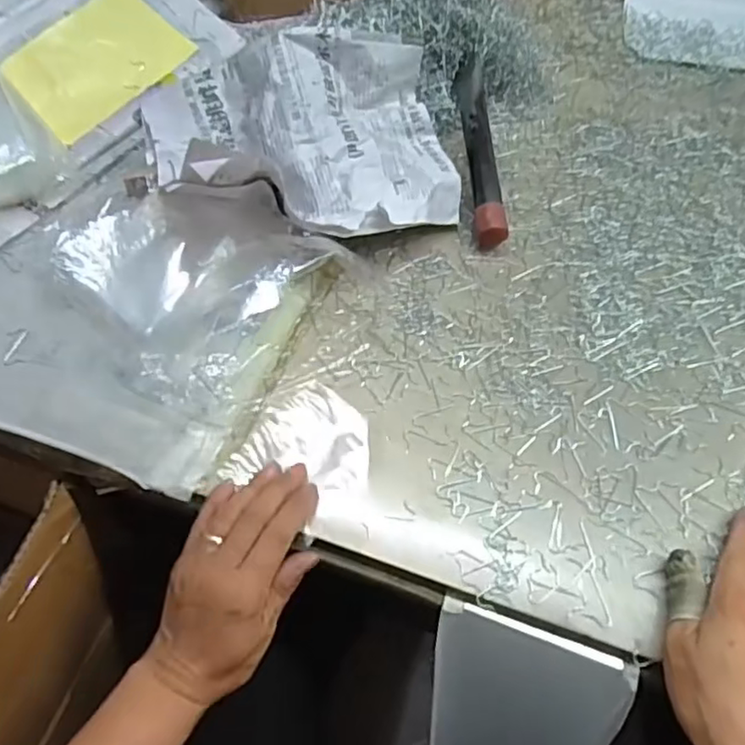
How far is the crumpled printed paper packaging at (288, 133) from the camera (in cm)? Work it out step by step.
Edge pixels: (146, 135), (437, 137)
Physical span ~ 24.4 cm
Span in pixels = sqrt((437 - 146)**2 + (137 - 135)**2) = 291 px
Focal length ~ 630 px
Depth = focal length * physical span / span in pixels = 630 * 24.4 / 291 = 52.8 cm
